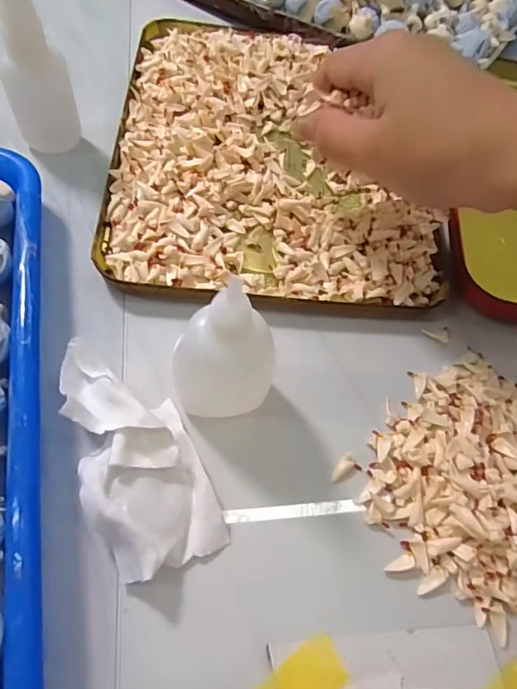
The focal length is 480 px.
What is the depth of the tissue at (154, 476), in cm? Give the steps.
Edge pixels: (79, 339), (174, 566)
Physical size: about 11.0 cm
Size in pixels = sqrt((174 - 79)^2 + (566 - 339)^2) = 246 px
Distance from the camera = focal length * physical size / size in pixels = 480 * 11.0 / 246 = 21.5 cm
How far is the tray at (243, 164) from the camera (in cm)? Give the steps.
Edge pixels: (97, 221), (442, 219)
Physical size: about 22.6 cm
Size in pixels = sqrt((442 - 97)^2 + (221 - 219)^2) = 345 px
Distance from the camera = focal length * physical size / size in pixels = 480 * 22.6 / 345 = 31.4 cm
